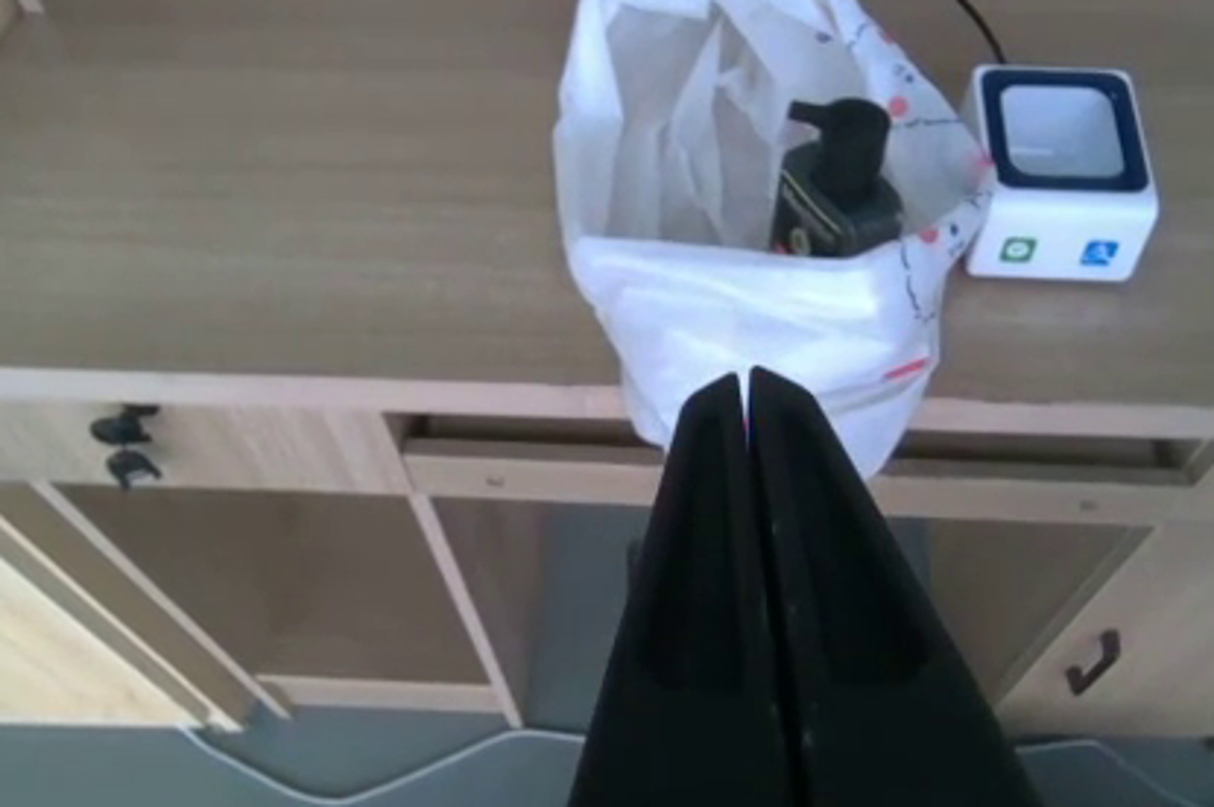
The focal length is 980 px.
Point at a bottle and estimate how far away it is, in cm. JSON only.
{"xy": [841, 206], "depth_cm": 47.5}
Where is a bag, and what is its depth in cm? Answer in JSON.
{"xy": [724, 33], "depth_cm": 64.4}
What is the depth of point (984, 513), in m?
0.655
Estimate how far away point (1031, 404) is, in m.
0.533
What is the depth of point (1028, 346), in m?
0.556
